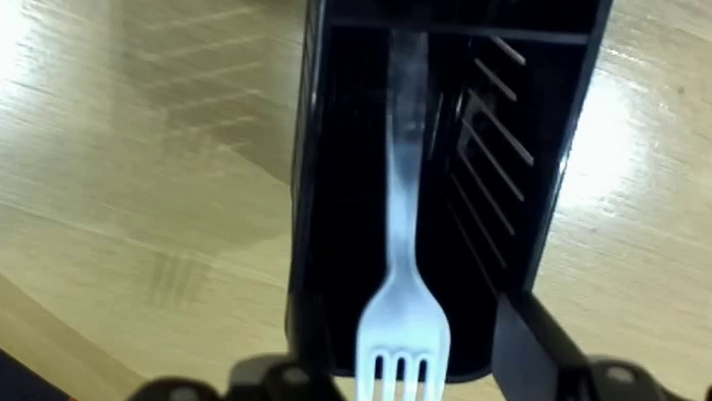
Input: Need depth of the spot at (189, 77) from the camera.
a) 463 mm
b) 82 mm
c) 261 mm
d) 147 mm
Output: c
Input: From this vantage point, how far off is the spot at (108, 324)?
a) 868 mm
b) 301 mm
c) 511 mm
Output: b
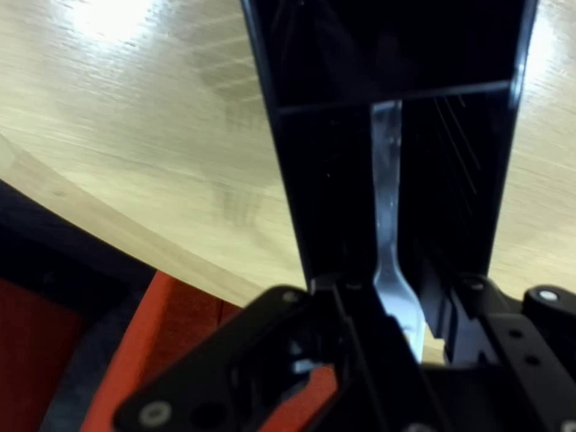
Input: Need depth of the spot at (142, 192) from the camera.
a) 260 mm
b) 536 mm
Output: a
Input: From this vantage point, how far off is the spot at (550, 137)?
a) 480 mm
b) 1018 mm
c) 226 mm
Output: c
